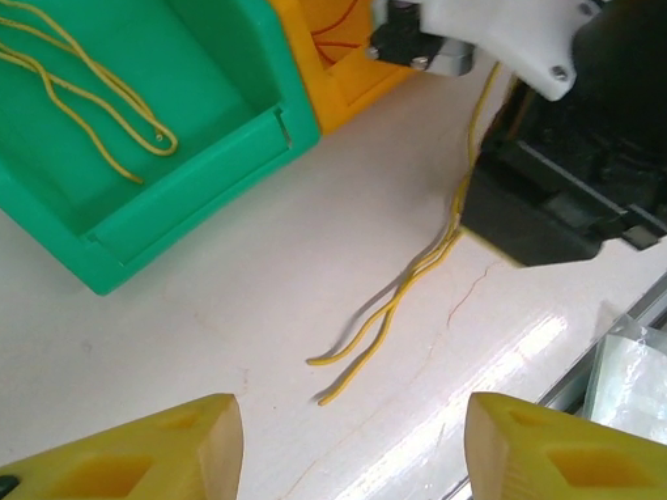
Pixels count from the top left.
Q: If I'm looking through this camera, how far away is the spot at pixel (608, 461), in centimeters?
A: The camera is 7.0 cm from the spot at pixel (608, 461).
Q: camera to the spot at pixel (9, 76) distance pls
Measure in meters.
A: Roughly 0.244 m from the viewpoint.
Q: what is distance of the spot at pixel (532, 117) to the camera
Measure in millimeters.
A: The spot at pixel (532, 117) sits about 157 mm away.
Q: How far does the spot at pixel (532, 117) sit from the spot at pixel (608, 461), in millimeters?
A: I'd say 114 mm.
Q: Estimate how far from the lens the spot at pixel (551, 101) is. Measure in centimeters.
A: 16.0 cm or so.
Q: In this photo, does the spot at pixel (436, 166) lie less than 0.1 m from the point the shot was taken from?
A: No.
